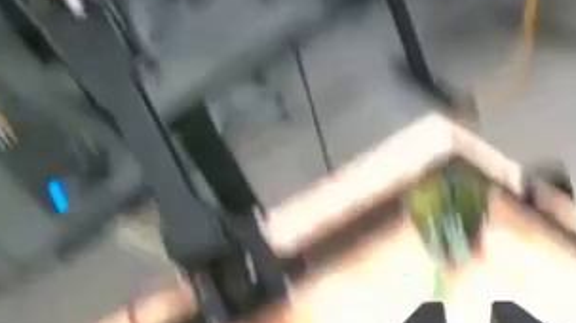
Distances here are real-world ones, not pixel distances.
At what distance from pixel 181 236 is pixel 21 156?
804 mm

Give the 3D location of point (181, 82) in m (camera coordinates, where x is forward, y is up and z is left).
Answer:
(1.281, 0.148, 0.196)

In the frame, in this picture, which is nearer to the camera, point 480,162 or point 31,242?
point 480,162

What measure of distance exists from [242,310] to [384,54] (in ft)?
9.011

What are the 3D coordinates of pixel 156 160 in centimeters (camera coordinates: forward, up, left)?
(76.0, -0.1, 14.5)

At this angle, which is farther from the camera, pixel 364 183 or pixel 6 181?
pixel 6 181

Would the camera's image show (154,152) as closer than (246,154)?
Yes

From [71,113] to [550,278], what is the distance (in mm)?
1164

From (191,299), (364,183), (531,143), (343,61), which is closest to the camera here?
(191,299)

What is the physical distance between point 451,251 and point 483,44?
2.542 metres

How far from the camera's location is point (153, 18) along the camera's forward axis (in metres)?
1.733

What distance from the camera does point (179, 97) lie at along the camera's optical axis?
4.012 feet

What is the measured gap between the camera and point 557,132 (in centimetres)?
223.5

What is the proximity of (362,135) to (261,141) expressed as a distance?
581 millimetres

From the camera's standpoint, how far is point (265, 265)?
2.792 feet

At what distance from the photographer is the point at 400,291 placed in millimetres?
748

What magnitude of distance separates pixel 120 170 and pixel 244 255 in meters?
0.465

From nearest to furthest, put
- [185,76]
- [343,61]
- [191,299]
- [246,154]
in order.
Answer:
1. [191,299]
2. [185,76]
3. [246,154]
4. [343,61]

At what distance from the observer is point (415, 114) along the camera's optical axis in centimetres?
276.7

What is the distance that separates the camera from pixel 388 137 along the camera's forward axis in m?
2.696

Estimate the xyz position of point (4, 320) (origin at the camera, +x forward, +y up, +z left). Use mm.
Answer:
(2818, -677, 1165)

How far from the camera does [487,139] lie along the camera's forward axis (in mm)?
2385

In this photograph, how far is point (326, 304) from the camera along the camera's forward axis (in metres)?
0.790
